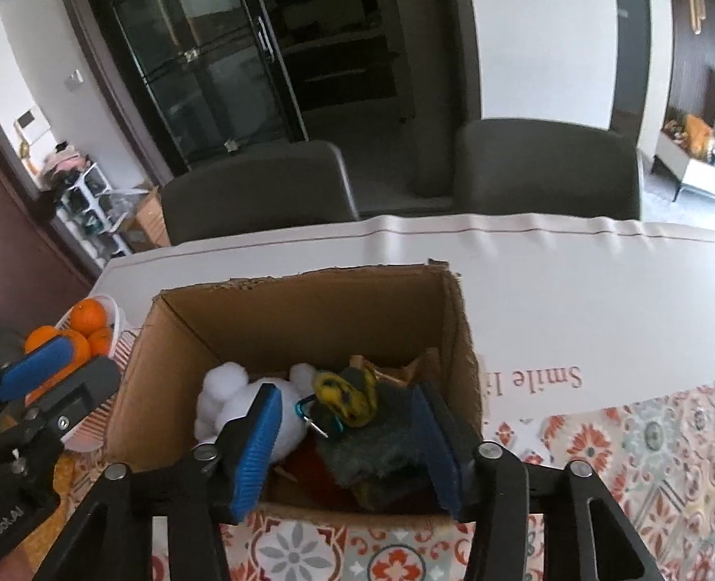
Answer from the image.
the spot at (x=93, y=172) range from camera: 1.211 meters.
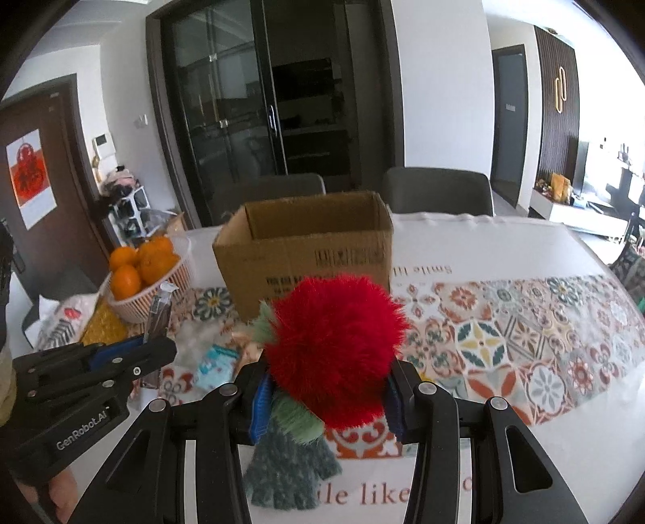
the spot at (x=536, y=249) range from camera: 0.471 meters.
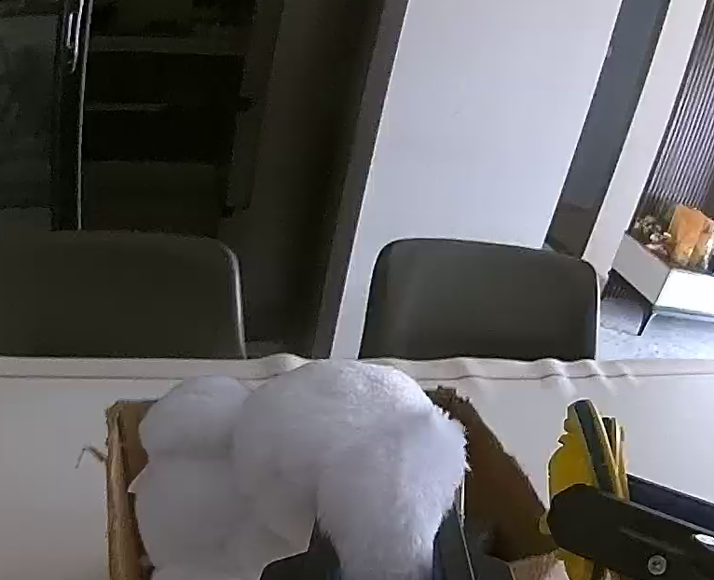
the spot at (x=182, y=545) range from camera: 0.129 meters.
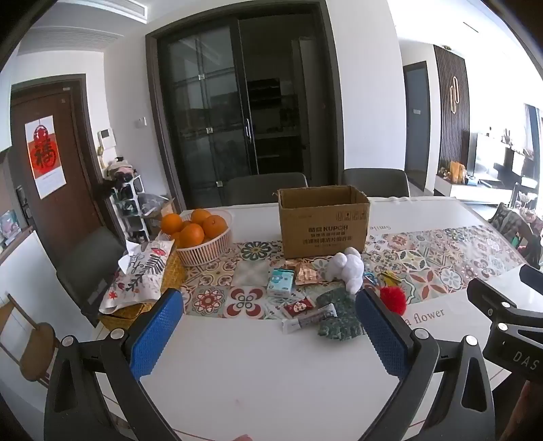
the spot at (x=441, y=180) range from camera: 2.059 meters.
